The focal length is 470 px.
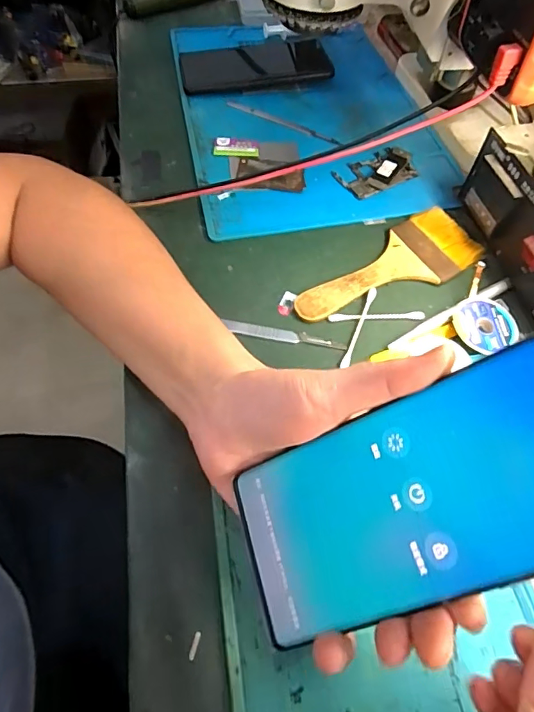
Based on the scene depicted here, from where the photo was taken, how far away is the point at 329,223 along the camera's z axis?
0.388 m

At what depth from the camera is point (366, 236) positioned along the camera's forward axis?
0.383m

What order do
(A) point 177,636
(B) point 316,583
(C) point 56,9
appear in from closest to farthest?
(B) point 316,583 < (A) point 177,636 < (C) point 56,9

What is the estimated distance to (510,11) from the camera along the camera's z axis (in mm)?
234

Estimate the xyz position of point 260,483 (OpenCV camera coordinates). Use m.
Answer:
(-0.002, 0.055, 0.247)

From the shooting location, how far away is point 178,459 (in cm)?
30.1

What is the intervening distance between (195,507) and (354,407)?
0.399ft

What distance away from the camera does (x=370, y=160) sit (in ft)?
1.371

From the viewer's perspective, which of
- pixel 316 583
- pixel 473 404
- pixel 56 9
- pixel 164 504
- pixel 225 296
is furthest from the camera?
pixel 56 9

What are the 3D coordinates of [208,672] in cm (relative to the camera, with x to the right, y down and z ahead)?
(-2.5, 13.8, 26.1)

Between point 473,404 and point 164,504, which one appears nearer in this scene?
point 473,404

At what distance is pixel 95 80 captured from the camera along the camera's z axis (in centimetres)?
84.2

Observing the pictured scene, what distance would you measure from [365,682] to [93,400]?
1051 millimetres

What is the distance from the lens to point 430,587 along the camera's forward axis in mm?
201

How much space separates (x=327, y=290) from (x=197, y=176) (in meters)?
0.169

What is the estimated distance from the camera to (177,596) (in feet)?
0.895

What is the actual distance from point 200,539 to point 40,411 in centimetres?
102.6

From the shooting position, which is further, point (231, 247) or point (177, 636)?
point (231, 247)

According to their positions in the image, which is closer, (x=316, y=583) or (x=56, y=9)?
(x=316, y=583)

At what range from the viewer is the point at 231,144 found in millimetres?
422

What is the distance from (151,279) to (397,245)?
20.0cm

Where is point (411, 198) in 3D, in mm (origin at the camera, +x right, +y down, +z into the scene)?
(131, -145, 401)

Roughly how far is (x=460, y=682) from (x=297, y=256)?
26.5 centimetres
